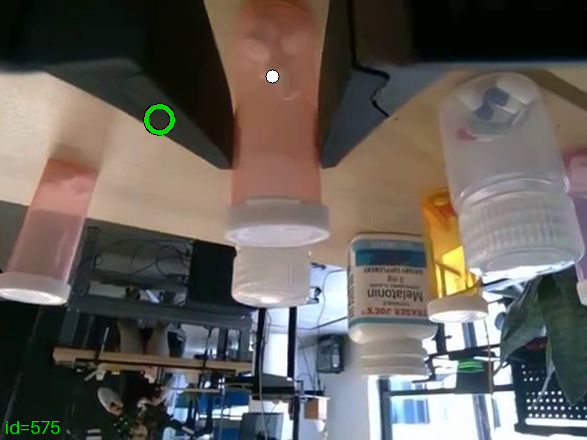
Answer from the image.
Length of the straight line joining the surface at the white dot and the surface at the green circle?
0.034 m
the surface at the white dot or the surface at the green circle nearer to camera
The surface at the green circle
